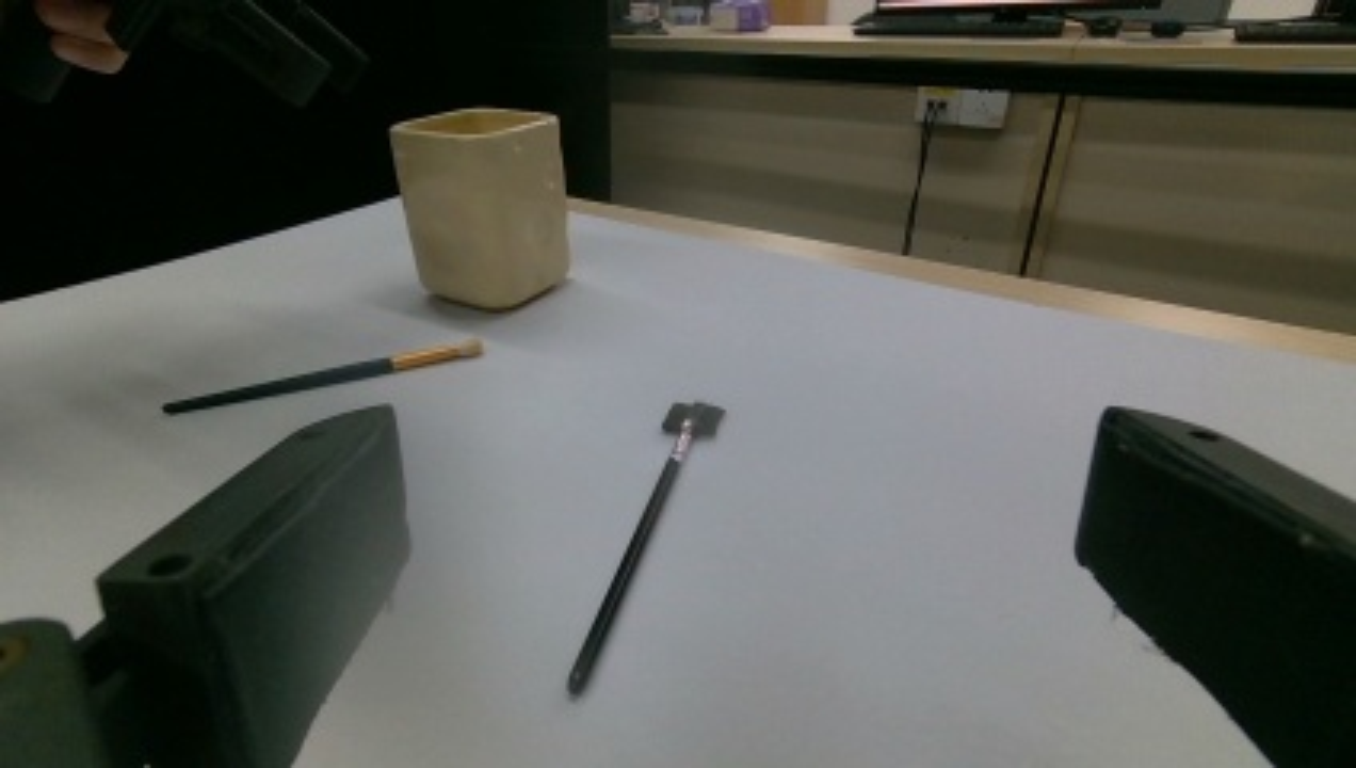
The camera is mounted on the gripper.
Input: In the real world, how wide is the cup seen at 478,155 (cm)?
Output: 9.6 centimeters
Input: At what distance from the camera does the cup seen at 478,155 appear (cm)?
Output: 38.9 centimeters
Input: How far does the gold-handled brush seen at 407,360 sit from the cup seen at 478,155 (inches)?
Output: 4.8 inches
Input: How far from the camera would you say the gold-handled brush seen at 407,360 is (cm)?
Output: 38.0 centimeters
